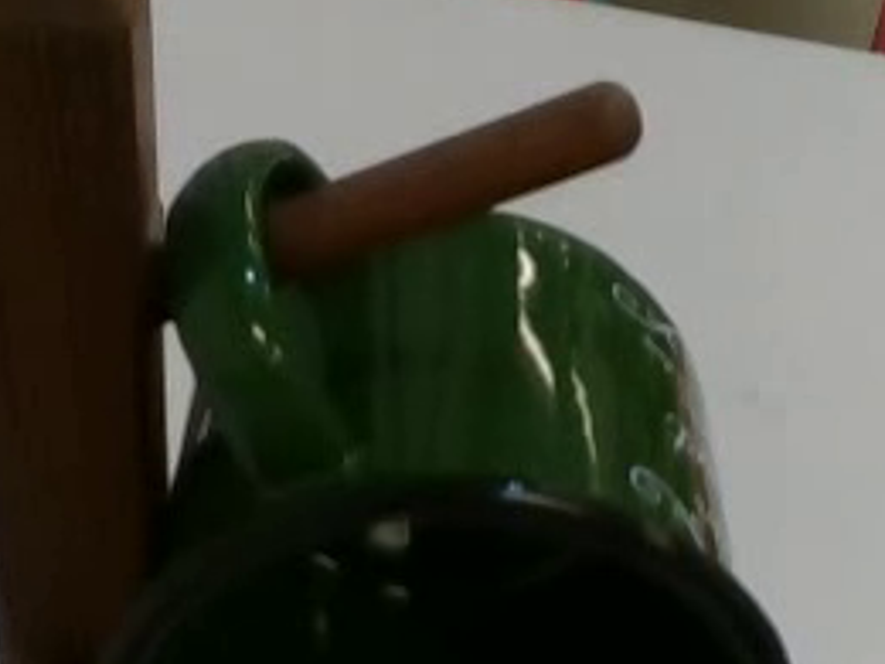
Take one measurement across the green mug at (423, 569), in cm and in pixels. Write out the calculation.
Physical span: about 7.9 cm
Edge pixels: (165, 529), (771, 623)
Span in pixels = sqrt((771 - 165)^2 + (623 - 529)^2) = 613 px
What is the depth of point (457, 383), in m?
0.259
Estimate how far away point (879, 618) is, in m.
0.596
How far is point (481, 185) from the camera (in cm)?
24.2
